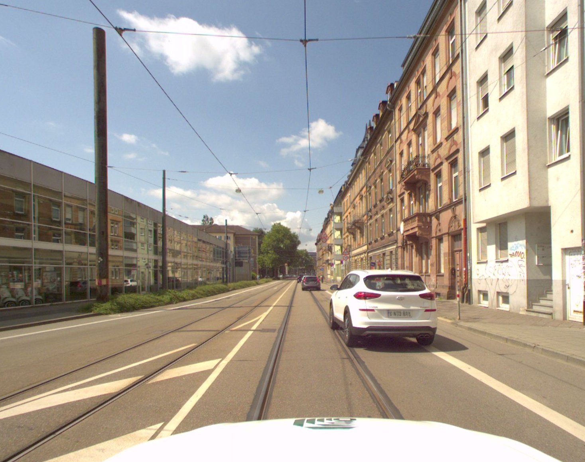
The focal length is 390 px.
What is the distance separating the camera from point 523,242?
12.7 metres

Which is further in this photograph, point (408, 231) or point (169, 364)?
point (408, 231)

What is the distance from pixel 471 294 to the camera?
16.5m

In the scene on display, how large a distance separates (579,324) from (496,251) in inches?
200

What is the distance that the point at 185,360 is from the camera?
671 centimetres

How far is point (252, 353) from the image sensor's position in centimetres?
730

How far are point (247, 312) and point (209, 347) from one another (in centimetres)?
778

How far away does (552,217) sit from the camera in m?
11.2

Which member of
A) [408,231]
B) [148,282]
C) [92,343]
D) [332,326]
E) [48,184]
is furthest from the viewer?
[148,282]

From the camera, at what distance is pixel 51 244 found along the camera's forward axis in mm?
20902

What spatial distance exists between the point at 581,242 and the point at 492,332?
3715mm

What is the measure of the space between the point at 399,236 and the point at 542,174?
709 inches

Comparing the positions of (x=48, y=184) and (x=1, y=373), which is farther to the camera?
(x=48, y=184)

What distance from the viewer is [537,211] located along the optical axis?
12.4m

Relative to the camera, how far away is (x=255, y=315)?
14.2 meters

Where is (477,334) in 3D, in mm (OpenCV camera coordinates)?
(4733, 2605, 9299)

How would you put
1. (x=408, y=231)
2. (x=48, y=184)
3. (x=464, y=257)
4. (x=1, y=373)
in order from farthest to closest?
(x=408, y=231) > (x=48, y=184) > (x=464, y=257) > (x=1, y=373)

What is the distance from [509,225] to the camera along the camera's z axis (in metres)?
13.6

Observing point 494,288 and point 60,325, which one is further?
point 494,288

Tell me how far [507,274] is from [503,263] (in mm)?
470

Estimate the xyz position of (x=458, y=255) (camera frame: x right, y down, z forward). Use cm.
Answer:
(848, 123, 1901)

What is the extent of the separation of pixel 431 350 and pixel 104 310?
14.4 meters

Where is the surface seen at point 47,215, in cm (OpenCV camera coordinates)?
(-1663, -88, 2800)
